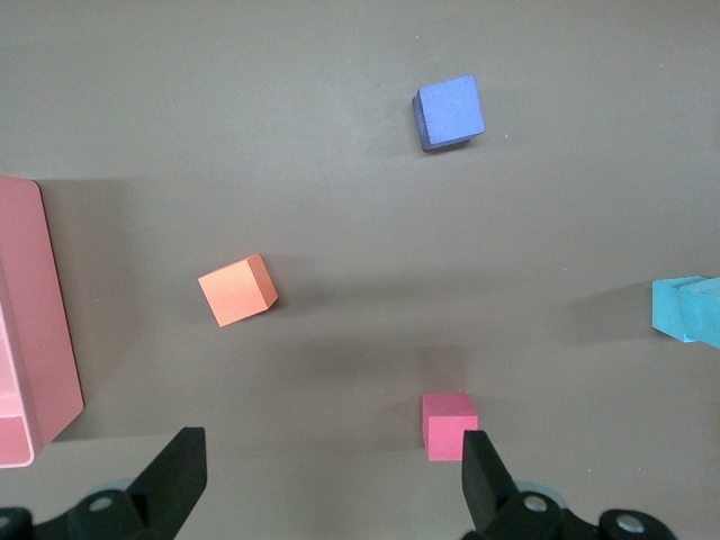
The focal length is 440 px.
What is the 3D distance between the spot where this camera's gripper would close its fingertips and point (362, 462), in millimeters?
468

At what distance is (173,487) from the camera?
125 mm

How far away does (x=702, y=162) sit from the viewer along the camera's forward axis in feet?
1.705

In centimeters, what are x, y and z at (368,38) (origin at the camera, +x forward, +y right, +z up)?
(49.3, 0.6, 26.9)

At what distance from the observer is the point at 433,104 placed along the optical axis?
1.474ft

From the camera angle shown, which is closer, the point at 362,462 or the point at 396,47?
the point at 396,47

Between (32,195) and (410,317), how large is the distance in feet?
1.552

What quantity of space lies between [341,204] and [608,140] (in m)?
0.327

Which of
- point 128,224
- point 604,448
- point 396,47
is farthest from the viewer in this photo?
point 604,448

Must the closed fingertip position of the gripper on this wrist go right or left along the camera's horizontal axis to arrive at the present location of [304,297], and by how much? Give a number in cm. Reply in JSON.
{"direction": "left", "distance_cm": 6.4}

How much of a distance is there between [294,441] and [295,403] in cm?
5.6

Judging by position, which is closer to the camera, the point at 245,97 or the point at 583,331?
the point at 245,97

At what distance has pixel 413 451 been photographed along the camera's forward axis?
58.7cm

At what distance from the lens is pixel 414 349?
1.840ft

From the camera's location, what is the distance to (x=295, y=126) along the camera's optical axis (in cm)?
51.1

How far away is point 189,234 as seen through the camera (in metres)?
0.533

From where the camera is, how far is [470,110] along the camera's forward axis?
44.9 centimetres

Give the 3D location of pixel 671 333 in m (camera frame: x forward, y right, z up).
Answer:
(0.522, 0.371, -0.071)

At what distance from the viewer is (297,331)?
55.6cm

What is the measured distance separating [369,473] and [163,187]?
457 mm

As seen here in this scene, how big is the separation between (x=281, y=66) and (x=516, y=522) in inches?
20.24

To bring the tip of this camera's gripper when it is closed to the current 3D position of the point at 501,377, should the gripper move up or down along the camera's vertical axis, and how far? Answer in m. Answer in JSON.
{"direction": "down", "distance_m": 0.072}

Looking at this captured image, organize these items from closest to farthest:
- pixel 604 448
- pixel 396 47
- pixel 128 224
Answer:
pixel 396 47
pixel 128 224
pixel 604 448

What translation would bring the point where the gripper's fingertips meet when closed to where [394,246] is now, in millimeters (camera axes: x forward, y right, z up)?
(372, 48, 96)

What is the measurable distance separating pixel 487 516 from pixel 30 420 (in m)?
0.542

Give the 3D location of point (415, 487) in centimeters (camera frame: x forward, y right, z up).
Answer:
(59.7, 7.2, -29.3)

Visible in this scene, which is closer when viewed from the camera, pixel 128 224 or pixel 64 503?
pixel 128 224
